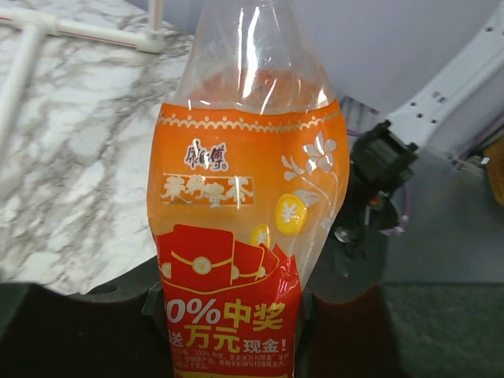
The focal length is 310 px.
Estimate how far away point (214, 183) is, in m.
0.070
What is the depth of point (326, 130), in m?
0.085
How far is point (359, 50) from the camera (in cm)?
65.0
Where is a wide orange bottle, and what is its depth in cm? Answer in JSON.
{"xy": [249, 173], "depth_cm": 7.2}
